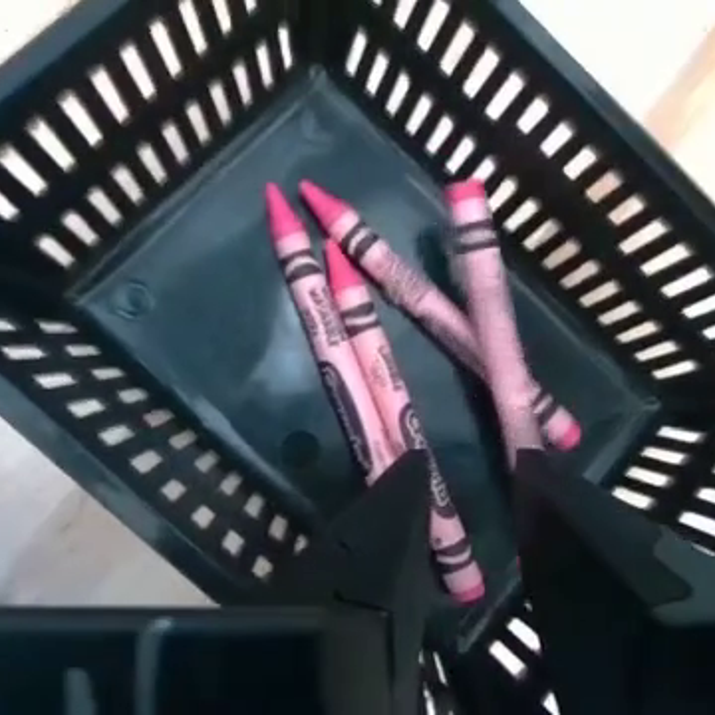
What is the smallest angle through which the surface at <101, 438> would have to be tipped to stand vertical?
~10°.
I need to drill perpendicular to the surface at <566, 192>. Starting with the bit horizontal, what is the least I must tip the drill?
~11°.
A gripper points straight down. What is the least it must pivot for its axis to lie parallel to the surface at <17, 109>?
~12°.
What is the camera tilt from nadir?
~9°.
